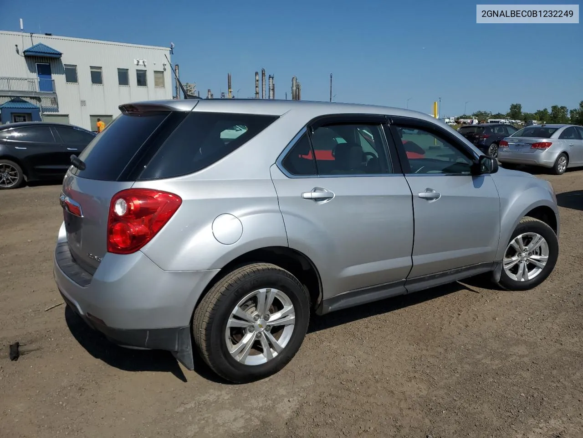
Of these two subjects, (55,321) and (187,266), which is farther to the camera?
(55,321)

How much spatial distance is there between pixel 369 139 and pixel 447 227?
95 centimetres

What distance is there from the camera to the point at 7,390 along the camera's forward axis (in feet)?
9.38

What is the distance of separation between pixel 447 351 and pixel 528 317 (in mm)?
1064

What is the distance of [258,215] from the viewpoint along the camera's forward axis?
2793 millimetres

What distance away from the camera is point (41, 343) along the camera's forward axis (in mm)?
3426

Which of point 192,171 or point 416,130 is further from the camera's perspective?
point 416,130

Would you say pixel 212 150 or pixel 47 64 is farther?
pixel 47 64

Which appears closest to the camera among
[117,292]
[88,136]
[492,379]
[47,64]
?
[117,292]

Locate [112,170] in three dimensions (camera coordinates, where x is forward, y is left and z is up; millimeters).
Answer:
(2775, 1064, 288)

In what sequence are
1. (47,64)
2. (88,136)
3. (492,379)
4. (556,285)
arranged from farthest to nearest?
(47,64) > (88,136) > (556,285) > (492,379)

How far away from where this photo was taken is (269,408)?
2.75m

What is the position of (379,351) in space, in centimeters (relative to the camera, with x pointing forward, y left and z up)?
(342, -65, -97)

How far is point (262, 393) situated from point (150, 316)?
0.87 m

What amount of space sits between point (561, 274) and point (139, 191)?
4559 mm

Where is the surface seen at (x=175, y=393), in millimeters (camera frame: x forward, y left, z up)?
(2881, 714, -1071)

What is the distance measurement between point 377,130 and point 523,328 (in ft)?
6.57

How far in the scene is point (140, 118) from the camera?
2973 millimetres

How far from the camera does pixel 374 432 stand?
101 inches

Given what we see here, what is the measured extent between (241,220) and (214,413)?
112cm

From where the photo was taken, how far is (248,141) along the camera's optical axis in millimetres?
2924

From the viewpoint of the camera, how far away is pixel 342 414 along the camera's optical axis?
8.84 feet

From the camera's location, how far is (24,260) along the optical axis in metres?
5.26
